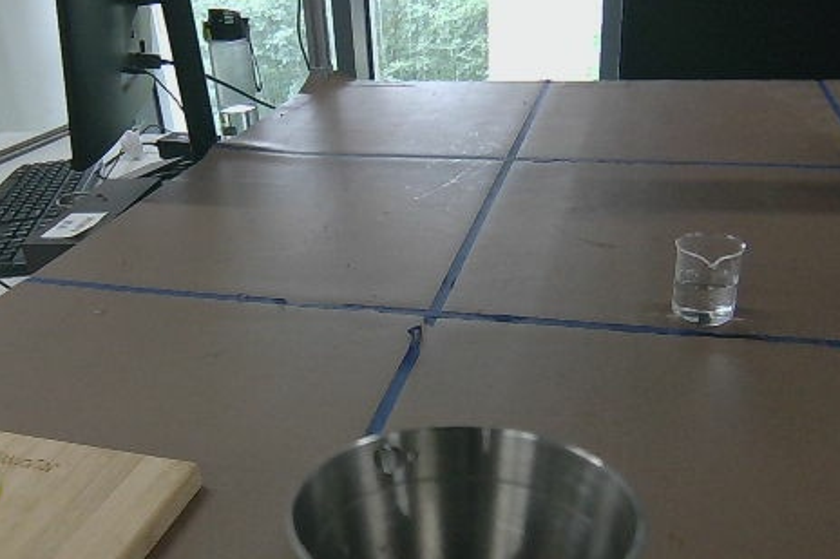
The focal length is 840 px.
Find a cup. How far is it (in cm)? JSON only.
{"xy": [706, 274], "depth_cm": 63.1}
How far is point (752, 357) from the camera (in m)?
0.600
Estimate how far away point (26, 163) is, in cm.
145.9
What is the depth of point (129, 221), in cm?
91.8
